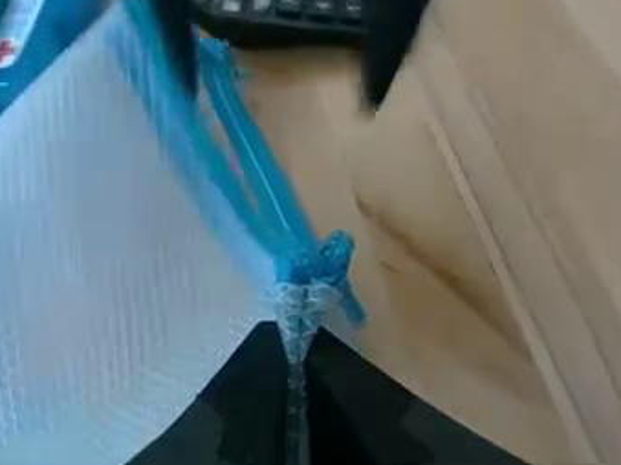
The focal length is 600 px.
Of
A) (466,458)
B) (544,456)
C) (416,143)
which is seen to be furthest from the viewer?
(416,143)

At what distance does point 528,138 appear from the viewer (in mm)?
298

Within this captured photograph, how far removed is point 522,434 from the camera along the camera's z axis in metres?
0.228

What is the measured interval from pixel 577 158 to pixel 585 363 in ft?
0.325

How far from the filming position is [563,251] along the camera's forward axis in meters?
0.265

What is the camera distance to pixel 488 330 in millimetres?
250

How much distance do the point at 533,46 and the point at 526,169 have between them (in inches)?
3.19

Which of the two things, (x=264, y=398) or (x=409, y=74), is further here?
(x=409, y=74)

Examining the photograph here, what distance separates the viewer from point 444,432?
6.7 centimetres

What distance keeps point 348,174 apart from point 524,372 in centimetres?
12.0

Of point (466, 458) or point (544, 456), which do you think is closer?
point (466, 458)

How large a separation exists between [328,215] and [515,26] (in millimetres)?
153

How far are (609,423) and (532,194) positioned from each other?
0.102 meters

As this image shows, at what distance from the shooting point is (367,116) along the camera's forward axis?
0.316 m

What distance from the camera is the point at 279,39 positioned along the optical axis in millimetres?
345

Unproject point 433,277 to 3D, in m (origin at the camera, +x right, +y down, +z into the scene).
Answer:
(0.052, 0.019, 0.265)

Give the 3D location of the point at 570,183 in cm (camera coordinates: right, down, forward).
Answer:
(11.5, -2.2, 28.2)

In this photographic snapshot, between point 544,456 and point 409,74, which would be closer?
point 544,456

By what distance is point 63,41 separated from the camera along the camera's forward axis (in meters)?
0.345

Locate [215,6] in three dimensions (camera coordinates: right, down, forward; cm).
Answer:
(-5.7, -13.3, 34.6)

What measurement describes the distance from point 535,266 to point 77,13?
302mm

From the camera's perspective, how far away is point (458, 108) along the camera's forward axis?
0.312 meters

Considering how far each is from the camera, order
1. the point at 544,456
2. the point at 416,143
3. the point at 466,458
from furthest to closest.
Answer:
the point at 416,143
the point at 544,456
the point at 466,458
